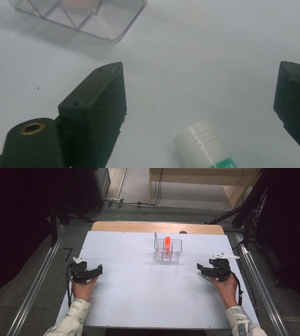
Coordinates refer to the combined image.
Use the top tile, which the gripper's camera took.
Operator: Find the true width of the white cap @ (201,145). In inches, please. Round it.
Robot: 1in.
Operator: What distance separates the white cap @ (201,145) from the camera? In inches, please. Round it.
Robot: 5in.
